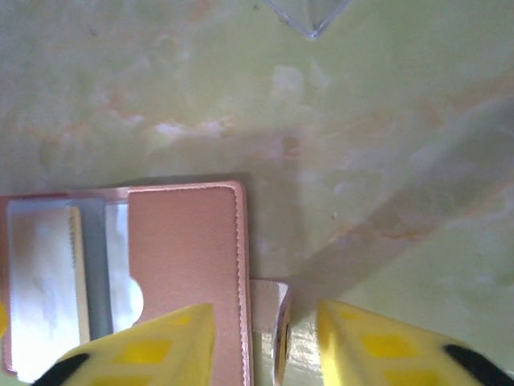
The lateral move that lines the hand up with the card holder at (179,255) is 0.04 meters left.
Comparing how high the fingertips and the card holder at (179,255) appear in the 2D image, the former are lower.
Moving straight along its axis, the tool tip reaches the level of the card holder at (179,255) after 0.05 meters.
